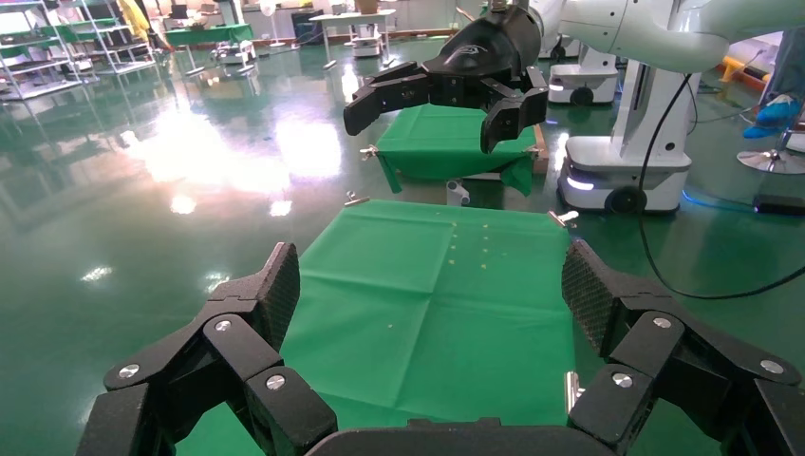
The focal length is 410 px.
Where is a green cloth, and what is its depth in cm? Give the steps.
Location: (428, 144)
Edges: (378, 147), (524, 151)
Apparent span = √((524 - 378)² + (151 - 147)²) = 146 px
True span ≈ 51.1 cm
Distance from the camera = focal length · true span / apparent span = 410 · 51.1 / 146 = 143.5 cm
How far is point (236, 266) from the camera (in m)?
1.907
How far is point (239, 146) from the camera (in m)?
3.114
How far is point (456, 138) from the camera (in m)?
1.535
